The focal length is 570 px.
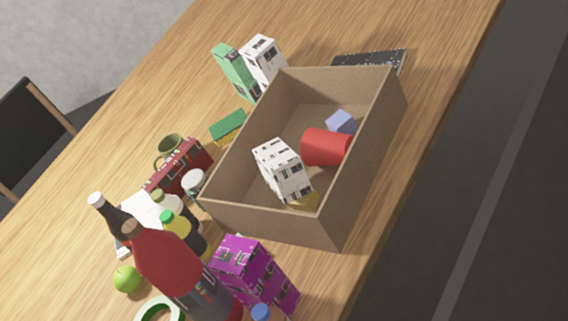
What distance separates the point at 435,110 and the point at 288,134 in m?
0.356

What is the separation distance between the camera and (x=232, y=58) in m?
1.428

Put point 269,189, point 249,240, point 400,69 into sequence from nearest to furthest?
1. point 249,240
2. point 269,189
3. point 400,69

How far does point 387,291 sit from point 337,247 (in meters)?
0.974

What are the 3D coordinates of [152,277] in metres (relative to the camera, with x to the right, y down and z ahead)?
(-0.216, 0.193, 0.939)

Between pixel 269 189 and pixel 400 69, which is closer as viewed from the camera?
pixel 269 189

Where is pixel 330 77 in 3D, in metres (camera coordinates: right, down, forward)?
(0.107, -0.191, 1.324)

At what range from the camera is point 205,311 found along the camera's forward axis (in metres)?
1.019

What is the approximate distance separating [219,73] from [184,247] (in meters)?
0.865

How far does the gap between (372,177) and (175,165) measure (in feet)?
1.581

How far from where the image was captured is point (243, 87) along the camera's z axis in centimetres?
150.0

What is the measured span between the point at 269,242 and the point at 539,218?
0.518 meters

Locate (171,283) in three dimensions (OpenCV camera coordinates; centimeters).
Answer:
(-18.8, 20.5, 95.2)

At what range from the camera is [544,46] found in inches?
95.95

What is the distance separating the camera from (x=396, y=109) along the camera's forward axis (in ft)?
4.065

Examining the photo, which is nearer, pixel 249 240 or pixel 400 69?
pixel 249 240

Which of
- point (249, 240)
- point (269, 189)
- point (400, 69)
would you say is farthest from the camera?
point (400, 69)

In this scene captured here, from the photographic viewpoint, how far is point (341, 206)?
1.082 metres

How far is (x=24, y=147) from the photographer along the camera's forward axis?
2406mm

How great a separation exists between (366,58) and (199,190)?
533mm

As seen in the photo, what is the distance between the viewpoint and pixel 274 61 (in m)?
1.383

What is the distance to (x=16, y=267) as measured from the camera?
1509 mm
